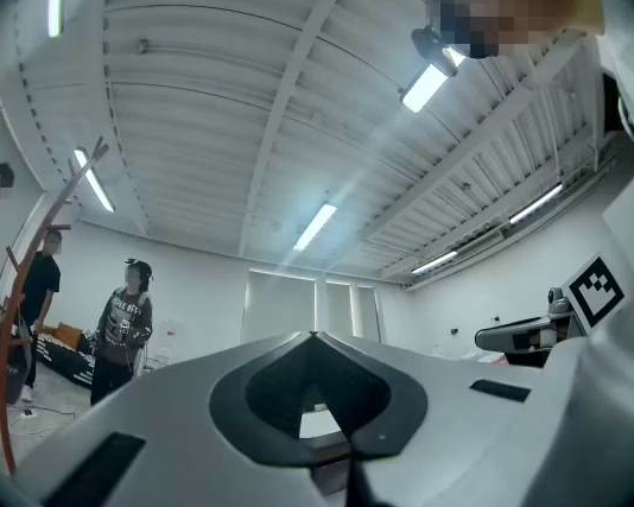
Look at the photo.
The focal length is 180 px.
| sensor-to-point 406,172 distance | 2.0 meters |
| depth to point 302,198 | 2.4 meters |
| point 350,143 compared to point 346,187, nearer | point 350,143 |
| nearer to lens (point 324,159 / point 442,286) | point 324,159 |
